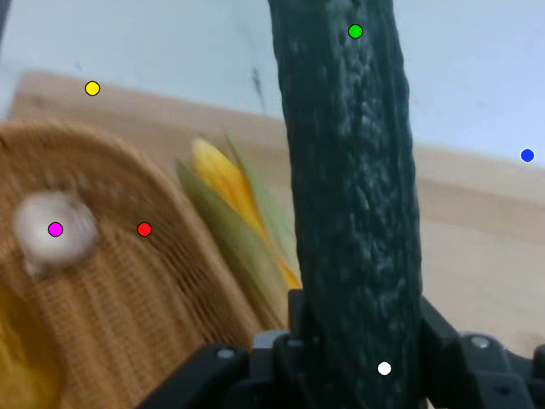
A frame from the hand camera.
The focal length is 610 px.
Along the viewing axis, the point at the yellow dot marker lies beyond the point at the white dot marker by 29.1cm.
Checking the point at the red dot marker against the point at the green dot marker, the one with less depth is the point at the green dot marker.
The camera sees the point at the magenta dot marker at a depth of 36.2cm.
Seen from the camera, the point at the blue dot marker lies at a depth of 36.8cm.
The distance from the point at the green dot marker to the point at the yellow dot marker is 32.9cm.
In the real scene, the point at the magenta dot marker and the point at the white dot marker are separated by 26.9cm, point to point.
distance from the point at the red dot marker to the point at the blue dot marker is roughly 23.2cm
